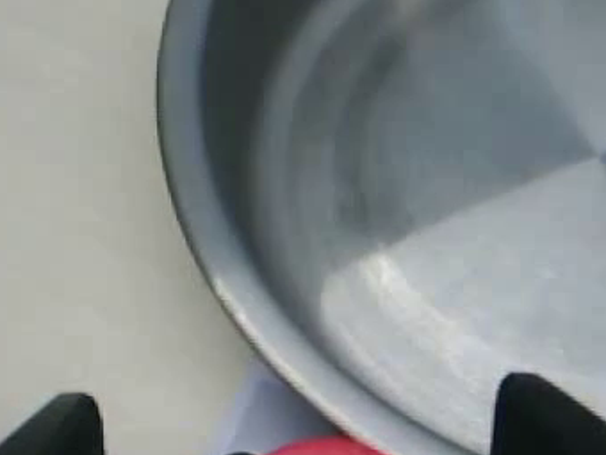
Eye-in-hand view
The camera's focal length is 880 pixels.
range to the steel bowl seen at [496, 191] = 19.9 centimeters.
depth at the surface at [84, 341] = 19.2 centimeters.
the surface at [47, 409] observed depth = 10.8 centimeters.
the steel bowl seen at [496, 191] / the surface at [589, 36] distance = 4.8 centimeters.
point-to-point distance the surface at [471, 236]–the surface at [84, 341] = 8.8 centimeters.
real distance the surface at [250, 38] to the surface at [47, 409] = 11.0 centimeters.
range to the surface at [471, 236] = 19.5 centimeters.
